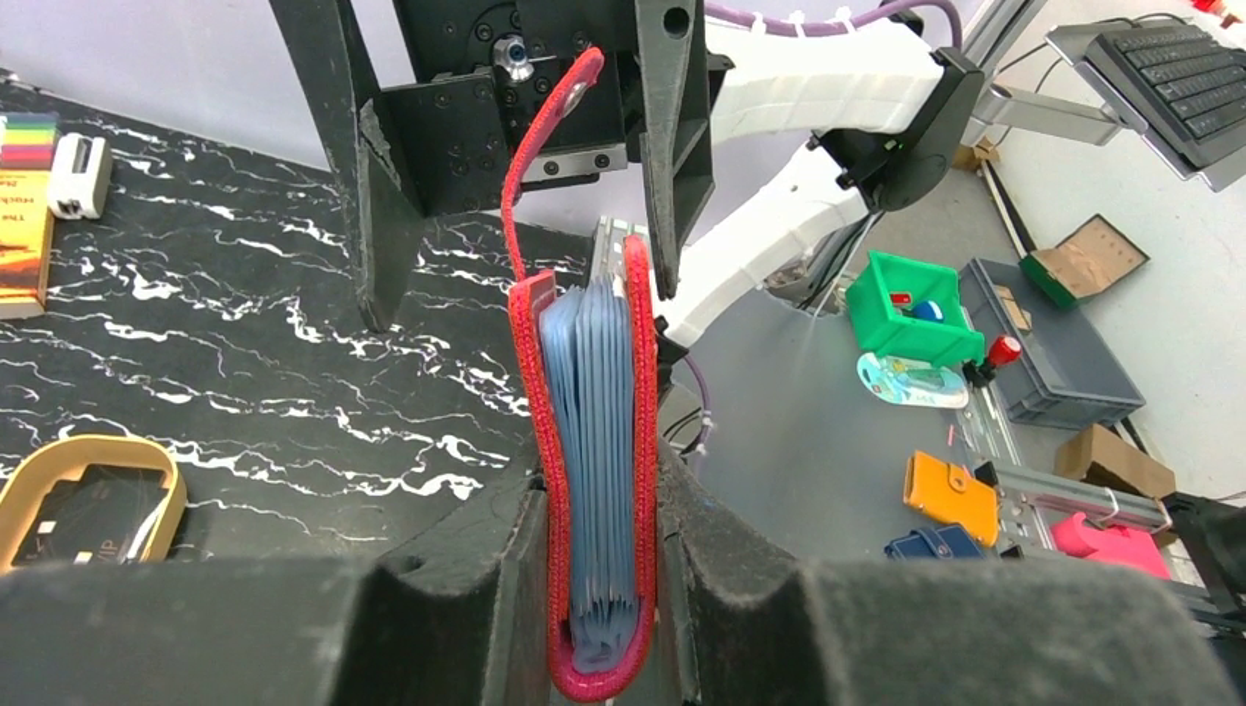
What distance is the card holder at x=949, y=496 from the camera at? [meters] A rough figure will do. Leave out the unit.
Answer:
0.72
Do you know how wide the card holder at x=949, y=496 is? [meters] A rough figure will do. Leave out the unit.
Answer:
0.11
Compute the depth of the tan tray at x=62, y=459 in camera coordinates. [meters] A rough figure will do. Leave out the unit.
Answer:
0.47
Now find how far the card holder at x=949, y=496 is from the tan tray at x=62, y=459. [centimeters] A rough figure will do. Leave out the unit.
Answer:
84
